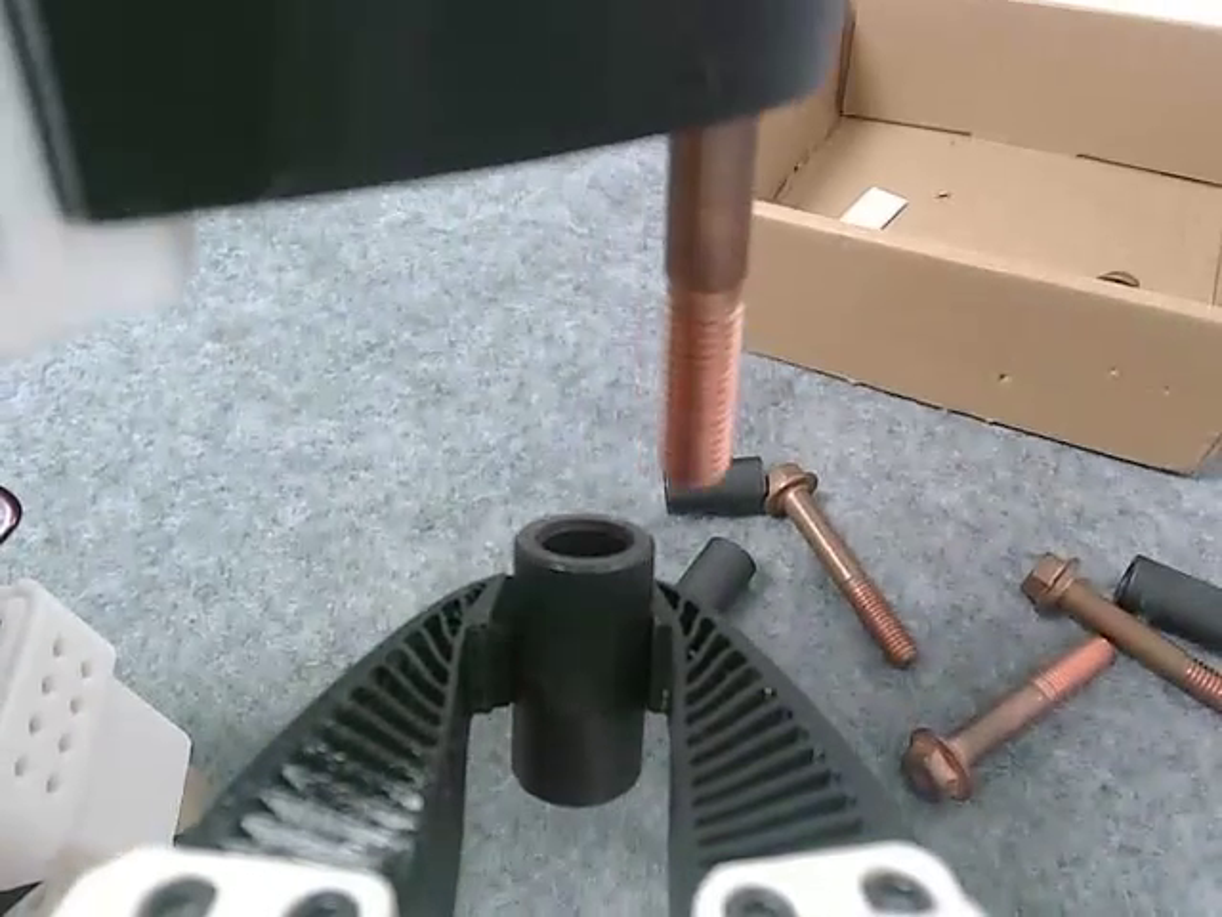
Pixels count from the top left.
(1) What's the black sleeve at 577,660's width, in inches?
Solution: 0.9 inches, roughly.
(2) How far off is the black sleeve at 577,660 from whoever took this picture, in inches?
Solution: 4.4 inches from the camera.
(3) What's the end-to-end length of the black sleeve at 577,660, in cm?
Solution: It measures roughly 4.2 centimeters.
